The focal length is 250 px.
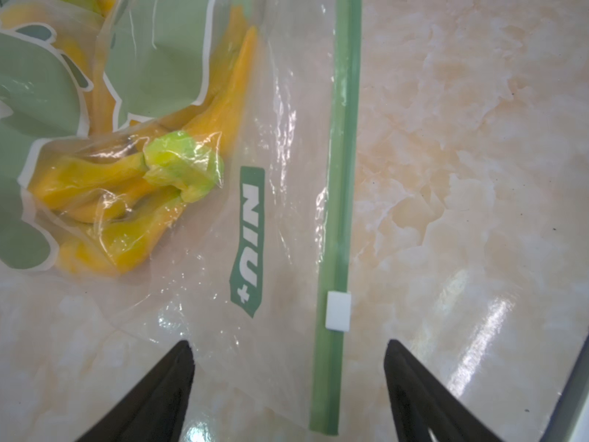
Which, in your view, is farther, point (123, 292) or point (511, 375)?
point (123, 292)

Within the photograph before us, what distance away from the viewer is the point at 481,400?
0.139 meters

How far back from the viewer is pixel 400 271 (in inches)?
6.63

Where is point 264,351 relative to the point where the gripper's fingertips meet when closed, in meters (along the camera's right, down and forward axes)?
(-0.018, 0.032, 0.067)

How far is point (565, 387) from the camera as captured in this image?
0.445 ft

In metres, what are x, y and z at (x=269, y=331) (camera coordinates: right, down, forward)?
(-0.017, 0.069, 0.167)

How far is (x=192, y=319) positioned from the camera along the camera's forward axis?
17.8 cm

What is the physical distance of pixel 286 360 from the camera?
0.160 meters

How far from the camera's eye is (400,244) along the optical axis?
0.573 feet

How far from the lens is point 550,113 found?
0.633 feet

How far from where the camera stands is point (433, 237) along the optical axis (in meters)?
0.173

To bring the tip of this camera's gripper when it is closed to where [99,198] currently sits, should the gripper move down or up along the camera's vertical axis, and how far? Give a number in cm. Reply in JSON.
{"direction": "up", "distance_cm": 6.2}

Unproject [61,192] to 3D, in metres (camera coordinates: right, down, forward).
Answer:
(-0.142, -0.016, 0.147)

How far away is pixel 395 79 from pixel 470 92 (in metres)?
0.062

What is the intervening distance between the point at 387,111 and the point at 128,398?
238mm

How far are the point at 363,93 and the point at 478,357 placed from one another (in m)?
0.205

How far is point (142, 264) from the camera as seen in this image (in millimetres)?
199

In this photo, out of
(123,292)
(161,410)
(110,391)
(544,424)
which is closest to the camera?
(161,410)

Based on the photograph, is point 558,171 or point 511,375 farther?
point 558,171

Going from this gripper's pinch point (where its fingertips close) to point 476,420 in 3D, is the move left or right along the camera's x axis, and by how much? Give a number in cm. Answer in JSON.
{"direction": "right", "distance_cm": 4.6}

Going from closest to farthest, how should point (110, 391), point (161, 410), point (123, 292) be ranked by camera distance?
point (161, 410), point (110, 391), point (123, 292)

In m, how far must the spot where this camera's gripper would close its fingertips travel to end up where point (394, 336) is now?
0.088

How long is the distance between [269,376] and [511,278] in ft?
0.529

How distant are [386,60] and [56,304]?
13.95 inches

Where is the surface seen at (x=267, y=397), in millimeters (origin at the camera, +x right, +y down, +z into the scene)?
(-17, 101, 154)

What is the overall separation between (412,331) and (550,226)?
0.112 m

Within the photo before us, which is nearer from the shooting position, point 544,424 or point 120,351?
point 544,424
